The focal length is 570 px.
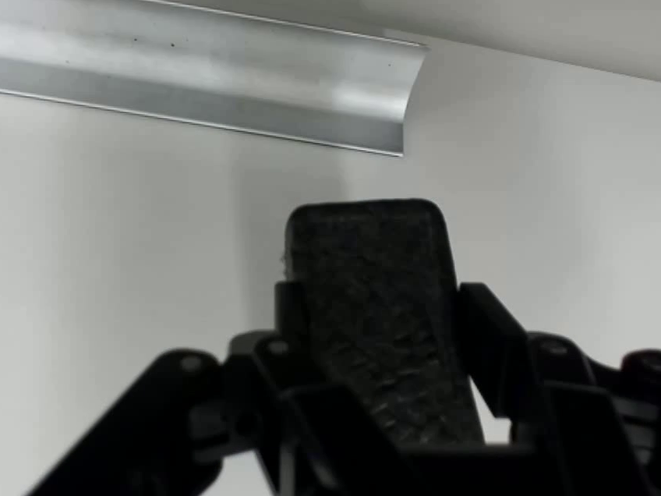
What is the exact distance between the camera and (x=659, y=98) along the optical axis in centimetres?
41.9

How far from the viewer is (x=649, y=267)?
13.41 inches

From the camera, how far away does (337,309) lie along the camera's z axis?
0.536ft

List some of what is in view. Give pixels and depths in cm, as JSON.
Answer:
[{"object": "metal ledge", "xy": [146, 58], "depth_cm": 31.8}, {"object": "black eraser", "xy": [374, 260], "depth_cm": 17.1}]

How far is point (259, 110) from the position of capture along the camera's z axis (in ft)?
1.09

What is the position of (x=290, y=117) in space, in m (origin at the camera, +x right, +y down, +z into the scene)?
(-0.024, -0.076, 0.334)

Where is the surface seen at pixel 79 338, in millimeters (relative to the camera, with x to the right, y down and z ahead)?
(-114, 41, 249)

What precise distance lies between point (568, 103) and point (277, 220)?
22.3 centimetres

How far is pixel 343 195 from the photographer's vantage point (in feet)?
1.06

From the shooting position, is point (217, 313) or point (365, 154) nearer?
point (217, 313)

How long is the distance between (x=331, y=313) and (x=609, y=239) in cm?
24.3

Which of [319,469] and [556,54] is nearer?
[319,469]

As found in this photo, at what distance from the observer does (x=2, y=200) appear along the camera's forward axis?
0.899 feet

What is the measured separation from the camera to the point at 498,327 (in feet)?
0.46

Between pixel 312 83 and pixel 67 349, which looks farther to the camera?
pixel 312 83

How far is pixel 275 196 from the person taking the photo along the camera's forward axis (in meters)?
0.31

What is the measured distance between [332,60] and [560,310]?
18.2 cm

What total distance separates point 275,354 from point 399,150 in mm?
237
